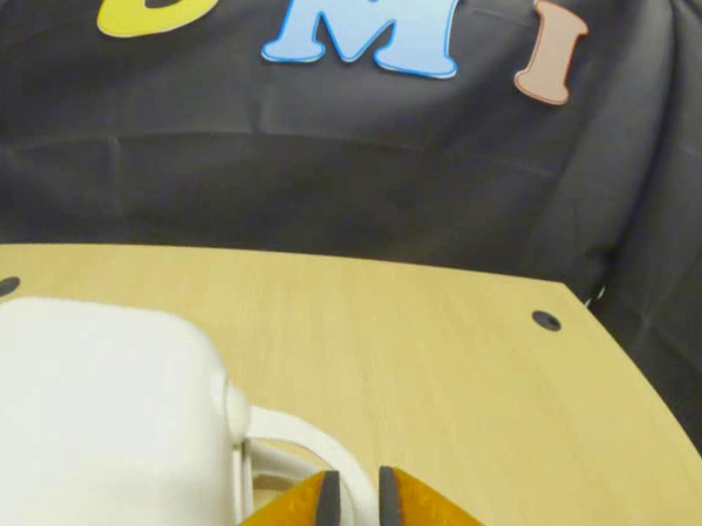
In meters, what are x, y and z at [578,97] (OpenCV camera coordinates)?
(0.531, -0.480, 0.702)

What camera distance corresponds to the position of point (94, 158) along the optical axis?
2.333ft

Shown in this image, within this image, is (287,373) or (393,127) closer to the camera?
(287,373)

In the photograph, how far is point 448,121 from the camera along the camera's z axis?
73.4 cm

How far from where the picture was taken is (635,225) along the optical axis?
0.784 meters

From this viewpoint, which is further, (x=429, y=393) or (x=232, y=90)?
(x=232, y=90)

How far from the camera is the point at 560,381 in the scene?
0.448 m

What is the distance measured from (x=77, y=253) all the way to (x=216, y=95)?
45.1 centimetres

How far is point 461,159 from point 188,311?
638mm

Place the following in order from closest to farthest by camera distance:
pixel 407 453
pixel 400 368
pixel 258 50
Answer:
pixel 407 453, pixel 400 368, pixel 258 50

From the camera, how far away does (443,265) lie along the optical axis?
0.869 m

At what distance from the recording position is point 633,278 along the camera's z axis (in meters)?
0.749

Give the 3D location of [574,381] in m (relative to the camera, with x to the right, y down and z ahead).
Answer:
(0.329, 0.184, 0.451)

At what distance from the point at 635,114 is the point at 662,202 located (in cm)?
27.7

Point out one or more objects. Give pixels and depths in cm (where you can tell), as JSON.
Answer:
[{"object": "table", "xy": [431, 382], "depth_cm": 41.6}, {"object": "suitcase", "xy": [68, 452]}]

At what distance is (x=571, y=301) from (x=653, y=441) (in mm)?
399

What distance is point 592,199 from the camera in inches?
31.37

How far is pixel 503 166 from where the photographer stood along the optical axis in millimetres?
780
